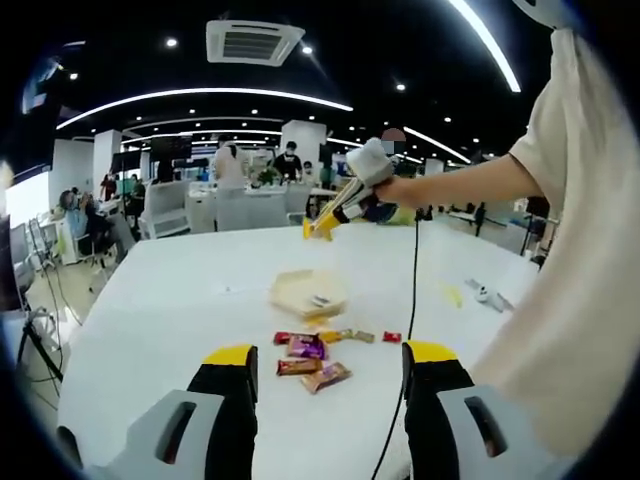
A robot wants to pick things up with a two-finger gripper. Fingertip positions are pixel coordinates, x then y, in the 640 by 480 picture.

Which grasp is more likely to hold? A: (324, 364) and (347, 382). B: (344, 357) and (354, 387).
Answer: A

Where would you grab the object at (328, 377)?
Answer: [[319, 369], [336, 386]]

